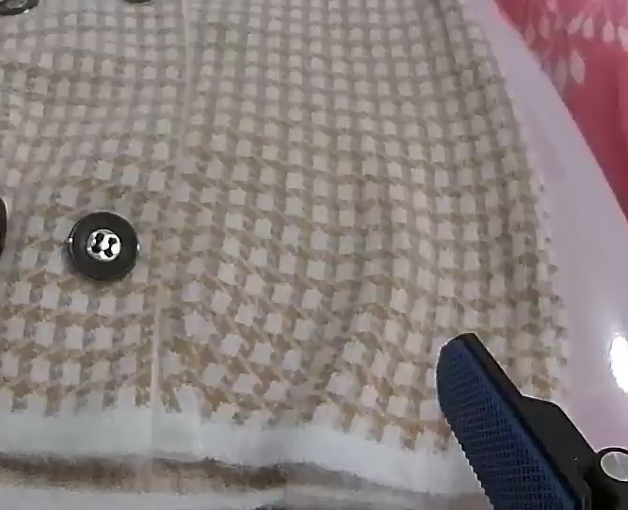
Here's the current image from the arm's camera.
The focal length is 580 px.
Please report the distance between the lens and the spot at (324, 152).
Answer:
257 millimeters.
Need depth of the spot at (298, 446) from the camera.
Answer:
176 millimeters.
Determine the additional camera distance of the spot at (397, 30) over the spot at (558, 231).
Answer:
51 millimeters.
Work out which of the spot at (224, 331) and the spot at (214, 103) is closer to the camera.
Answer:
The spot at (224, 331).
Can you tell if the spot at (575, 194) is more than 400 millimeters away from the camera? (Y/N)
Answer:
N.
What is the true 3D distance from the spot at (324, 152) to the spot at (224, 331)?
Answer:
97 millimeters.
